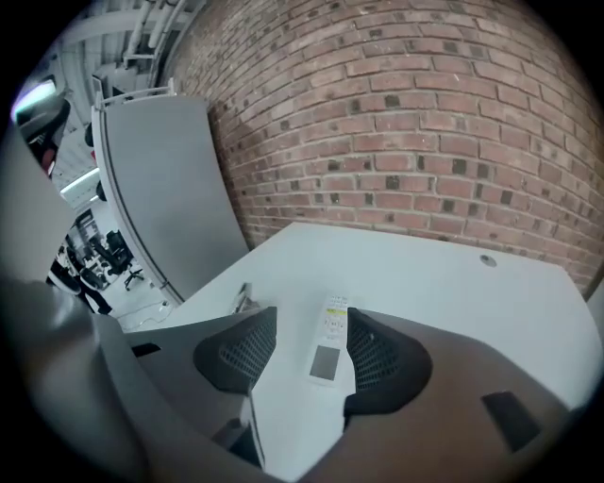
the remote near (329, 346) distance from the point at (183, 195) = 76.7 cm
camera range to the remote near (329, 346) = 19.2 cm
direct distance the point at (178, 265)–the point at (322, 324) = 69.4 cm
nearest pick (the point at (232, 267), the point at (183, 195)) = The point at (232, 267)
which farther the point at (344, 364) or the point at (269, 124) = The point at (269, 124)
the point at (322, 324) camera distance = 22.8 cm
